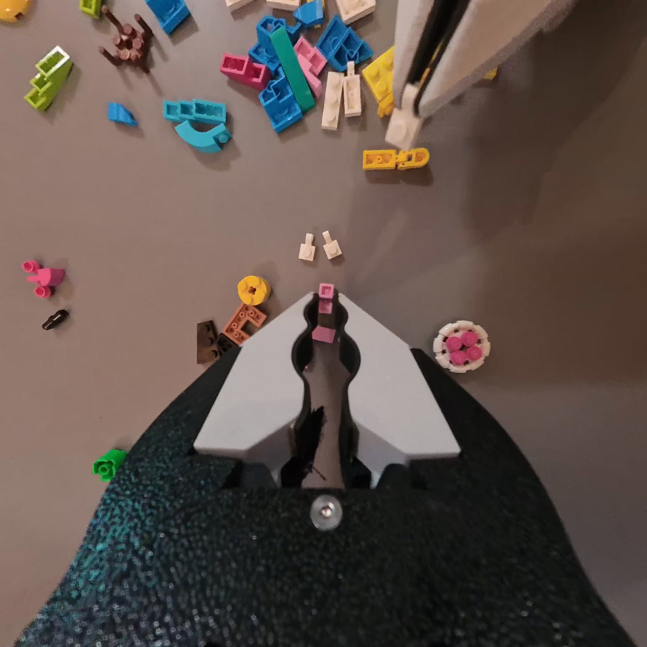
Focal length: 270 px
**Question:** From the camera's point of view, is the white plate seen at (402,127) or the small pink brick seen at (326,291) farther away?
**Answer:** the small pink brick

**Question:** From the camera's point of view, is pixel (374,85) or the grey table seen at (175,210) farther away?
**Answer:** the grey table seen at (175,210)

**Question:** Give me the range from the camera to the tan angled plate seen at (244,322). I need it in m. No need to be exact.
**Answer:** 0.16 meters

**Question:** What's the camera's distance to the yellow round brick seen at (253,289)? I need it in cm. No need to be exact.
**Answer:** 15 centimeters

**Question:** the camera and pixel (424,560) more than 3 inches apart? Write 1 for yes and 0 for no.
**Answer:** 0

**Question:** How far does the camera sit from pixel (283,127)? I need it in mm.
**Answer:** 140 millimeters

